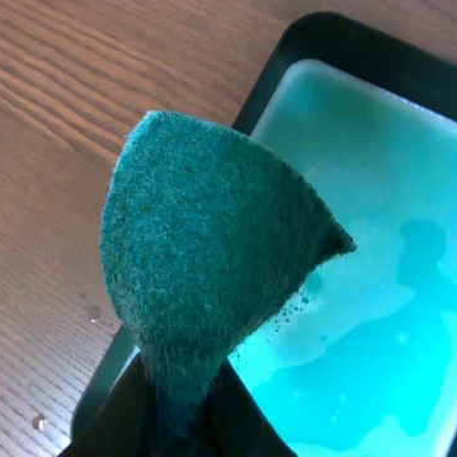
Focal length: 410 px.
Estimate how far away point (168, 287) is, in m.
0.072
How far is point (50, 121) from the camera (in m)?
0.267
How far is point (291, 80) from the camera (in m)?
0.253
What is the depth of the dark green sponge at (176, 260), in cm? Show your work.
Physical span ≈ 4.3 cm
Edge pixels: (122, 320), (275, 154)
Span in pixels = sqrt((275 - 122)^2 + (320 - 154)^2) = 226 px
Distance from the camera = focal length * physical span / span in pixels = 410 * 4.3 / 226 = 7.8 cm
